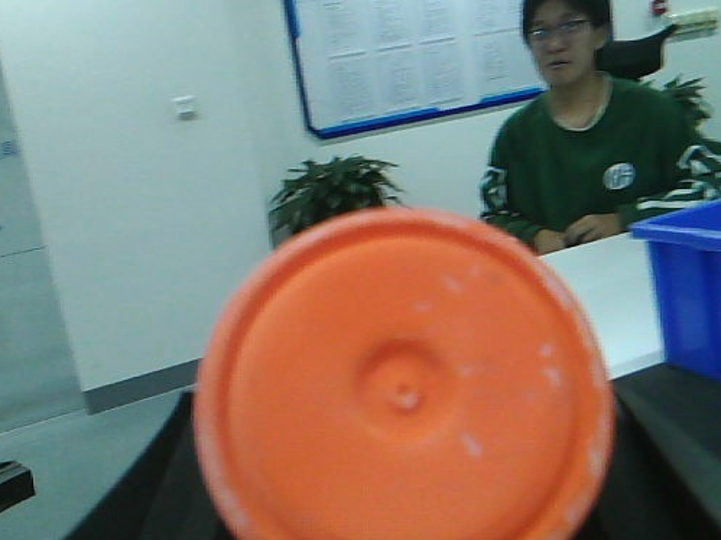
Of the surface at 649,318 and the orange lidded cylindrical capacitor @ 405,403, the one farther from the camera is the surface at 649,318.
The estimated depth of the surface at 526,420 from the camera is 0.09 metres.
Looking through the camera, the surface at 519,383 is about 0.09 metres away.
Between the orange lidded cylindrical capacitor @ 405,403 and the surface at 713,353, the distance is 0.81 metres.
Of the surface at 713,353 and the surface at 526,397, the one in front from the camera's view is the surface at 526,397.
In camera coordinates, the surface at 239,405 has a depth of 0.09 metres.
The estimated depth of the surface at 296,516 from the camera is 0.08 metres.
